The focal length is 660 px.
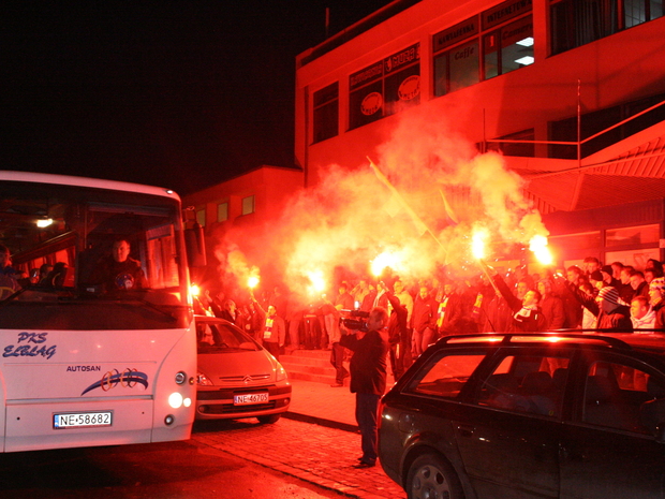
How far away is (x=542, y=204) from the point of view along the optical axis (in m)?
15.8

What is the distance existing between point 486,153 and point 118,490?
11.1 metres

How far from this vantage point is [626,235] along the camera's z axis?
48.0 feet

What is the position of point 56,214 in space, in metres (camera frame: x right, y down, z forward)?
(-3.01, -0.39, 7.14)

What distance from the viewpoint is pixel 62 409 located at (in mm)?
6382

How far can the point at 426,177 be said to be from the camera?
17325 millimetres

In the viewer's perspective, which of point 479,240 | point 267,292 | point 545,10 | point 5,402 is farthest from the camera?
point 267,292

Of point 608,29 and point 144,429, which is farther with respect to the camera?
point 608,29

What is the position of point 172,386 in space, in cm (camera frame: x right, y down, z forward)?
(-170, 146, 698)

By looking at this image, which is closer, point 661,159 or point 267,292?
point 661,159

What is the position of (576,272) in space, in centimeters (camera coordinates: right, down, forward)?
(409, 38, 1104)

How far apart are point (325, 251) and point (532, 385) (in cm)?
1673

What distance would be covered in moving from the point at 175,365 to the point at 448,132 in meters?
13.3

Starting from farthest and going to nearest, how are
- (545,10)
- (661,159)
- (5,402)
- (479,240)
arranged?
(545,10) → (479,240) → (661,159) → (5,402)

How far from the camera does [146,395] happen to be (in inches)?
269

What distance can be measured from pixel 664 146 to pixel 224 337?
8.03 metres

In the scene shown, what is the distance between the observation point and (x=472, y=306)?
12.9 meters

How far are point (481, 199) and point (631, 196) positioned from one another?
3.12m

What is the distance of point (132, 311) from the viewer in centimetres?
695

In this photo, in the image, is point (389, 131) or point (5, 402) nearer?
point (5, 402)

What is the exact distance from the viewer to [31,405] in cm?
628

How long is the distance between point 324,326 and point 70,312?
11.4 meters

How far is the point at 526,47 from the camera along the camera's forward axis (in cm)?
1709
